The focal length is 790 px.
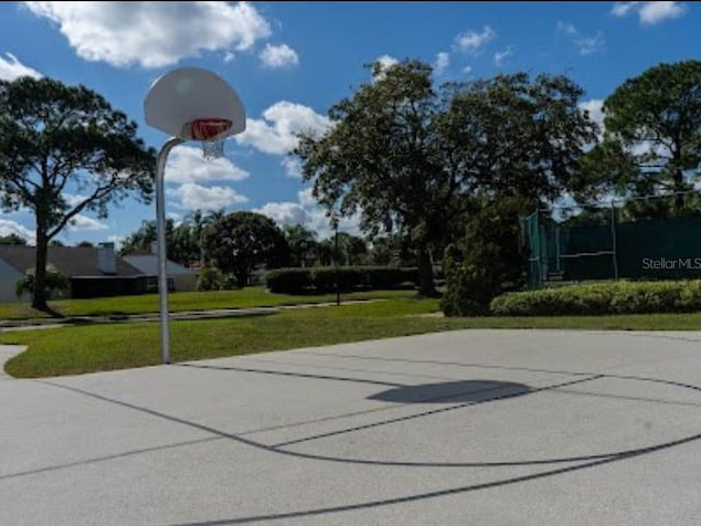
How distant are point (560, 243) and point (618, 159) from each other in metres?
20.4

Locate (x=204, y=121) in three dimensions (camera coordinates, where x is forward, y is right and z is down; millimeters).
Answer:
(13080, -2398, -2334)

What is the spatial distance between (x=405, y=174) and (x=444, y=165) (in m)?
2.26

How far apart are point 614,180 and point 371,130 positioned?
13.5 meters

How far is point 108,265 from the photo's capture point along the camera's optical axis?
74.8 m

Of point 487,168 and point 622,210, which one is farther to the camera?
point 487,168

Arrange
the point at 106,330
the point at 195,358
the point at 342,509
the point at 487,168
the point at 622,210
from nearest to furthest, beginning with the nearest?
the point at 342,509, the point at 195,358, the point at 106,330, the point at 622,210, the point at 487,168

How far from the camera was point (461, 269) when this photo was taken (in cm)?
2223

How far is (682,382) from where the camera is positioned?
8521 millimetres

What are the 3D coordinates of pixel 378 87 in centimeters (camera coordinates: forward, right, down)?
(4028, 140, -887)

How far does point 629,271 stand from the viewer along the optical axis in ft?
76.4

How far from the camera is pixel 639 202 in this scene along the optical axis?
2912cm

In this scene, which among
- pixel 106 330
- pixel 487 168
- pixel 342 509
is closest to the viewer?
pixel 342 509

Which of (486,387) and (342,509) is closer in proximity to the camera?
(342,509)

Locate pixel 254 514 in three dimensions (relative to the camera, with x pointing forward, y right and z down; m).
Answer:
(4.75, -0.57, 1.50)

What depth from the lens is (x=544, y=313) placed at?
19.6 m

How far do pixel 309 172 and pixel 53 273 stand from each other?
61.0 ft

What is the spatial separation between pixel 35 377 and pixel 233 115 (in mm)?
5243

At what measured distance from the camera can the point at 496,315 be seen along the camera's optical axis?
20779 mm

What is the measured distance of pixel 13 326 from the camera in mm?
34917

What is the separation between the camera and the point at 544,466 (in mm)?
5487

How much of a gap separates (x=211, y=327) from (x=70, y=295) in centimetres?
5124

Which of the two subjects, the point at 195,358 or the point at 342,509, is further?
the point at 195,358
